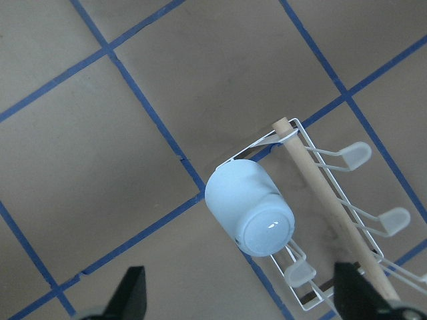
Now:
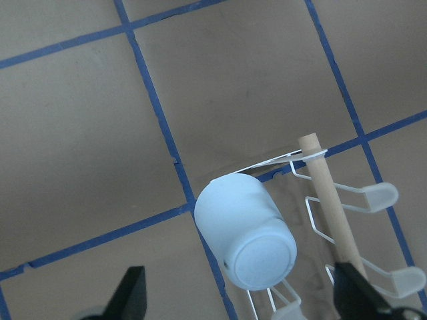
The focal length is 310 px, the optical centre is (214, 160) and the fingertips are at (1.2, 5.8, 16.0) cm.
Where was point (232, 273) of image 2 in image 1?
[244, 246]
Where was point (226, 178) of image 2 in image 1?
[225, 166]
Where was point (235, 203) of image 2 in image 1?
[234, 188]
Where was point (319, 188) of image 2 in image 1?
[299, 162]
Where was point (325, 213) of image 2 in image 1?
[309, 182]
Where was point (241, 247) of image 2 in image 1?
[245, 225]
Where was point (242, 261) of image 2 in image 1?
[249, 235]
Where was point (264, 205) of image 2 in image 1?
[259, 184]
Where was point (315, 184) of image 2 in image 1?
[295, 159]
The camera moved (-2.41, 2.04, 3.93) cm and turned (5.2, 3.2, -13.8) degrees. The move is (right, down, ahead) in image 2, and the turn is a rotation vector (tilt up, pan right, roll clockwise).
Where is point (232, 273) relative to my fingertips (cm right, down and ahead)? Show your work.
In image 1: (244, 246)
Lens distortion: small
Without the rotation = (244, 246) rotated by (-5.2, -3.2, 13.8) degrees = (202, 279)
Parallax in x = 202 - 232 = -30 px
Pixels from centre = 202 - 214 = -12 px
Depth = (focal length · move right - pixels from centre · move ahead) / parallax = (310 · (-2.41) - (-12) · 3.93) / (-30) = (-747.1 - (-47.16)) / (-30) = -699.94 / (-30) = 23.3 cm
Right of the camera = (x - centre x) · depth / focal length = (232 - 214) · 23.3 / 310 = 1.4 cm
Down from the camera = (y - centre y) · depth / focal length = (273 - 160) · 23.3 / 310 = 8.5 cm
From the fingertips = (right, down, depth) - fingertips = (1.4, 8.5, 23.3) - (1.2, 5.8, 16.0) = (0.2, 2.7, 7.3) cm
Between the fingers? no
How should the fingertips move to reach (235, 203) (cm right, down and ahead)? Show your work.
In image 1: (234, 188)
Lens distortion: small
Without the rotation = (234, 188) rotated by (-5.2, -3.2, 13.8) degrees = (206, 218)
Parallax in x = 206 - 235 = -29 px
Pixels from centre = 206 - 214 = -8 px
Depth = (focal length · move right - pixels from centre · move ahead) / parallax = (310 · (-2.41) - (-8) · 3.93) / (-29) = (-747.1 - (-31.44)) / (-29) = -715.66 / (-29) = 24.7 cm
Right of the camera = (x - centre x) · depth / focal length = (235 - 214) · 24.7 / 310 = 1.7 cm
Down from the camera = (y - centre y) · depth / focal length = (203 - 160) · 24.7 / 310 = 3.4 cm
From the fingertips = (right, down, depth) - fingertips = (1.7, 3.4, 24.7) - (1.2, 5.8, 16.0) = (0.5, -2.4, 8.7) cm
Between the fingers? no
